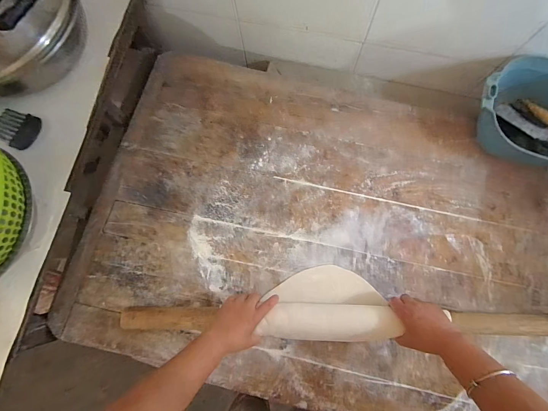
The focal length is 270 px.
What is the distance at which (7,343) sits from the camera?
49.5cm

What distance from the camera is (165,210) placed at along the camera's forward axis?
66.1cm

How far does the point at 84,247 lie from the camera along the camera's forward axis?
643 mm

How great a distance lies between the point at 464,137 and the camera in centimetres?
68.4

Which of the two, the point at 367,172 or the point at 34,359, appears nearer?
the point at 367,172

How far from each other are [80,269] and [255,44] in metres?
0.744

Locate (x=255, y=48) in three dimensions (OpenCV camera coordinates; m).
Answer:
(-0.055, -0.459, 0.803)

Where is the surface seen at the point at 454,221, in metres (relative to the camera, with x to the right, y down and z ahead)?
(0.429, 0.037, 0.652)

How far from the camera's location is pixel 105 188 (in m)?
0.676

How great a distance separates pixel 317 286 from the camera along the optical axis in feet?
2.022

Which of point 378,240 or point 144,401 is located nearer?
point 144,401

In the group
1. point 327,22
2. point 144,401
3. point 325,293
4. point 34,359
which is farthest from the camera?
point 34,359

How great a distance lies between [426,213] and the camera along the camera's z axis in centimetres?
65.3

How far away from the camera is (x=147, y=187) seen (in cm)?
66.7

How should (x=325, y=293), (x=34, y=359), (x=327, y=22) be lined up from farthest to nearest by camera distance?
(x=34, y=359), (x=327, y=22), (x=325, y=293)

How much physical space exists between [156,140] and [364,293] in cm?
61.6

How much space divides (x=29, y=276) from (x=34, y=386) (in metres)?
1.489

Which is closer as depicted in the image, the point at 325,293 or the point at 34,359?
the point at 325,293

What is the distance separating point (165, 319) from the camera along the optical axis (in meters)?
0.581

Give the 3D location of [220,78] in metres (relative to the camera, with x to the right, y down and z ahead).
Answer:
(-0.144, -0.342, 0.741)

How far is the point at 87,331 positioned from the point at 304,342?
19.06 inches

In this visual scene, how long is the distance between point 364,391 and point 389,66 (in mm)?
807

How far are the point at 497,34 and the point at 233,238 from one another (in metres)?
0.778
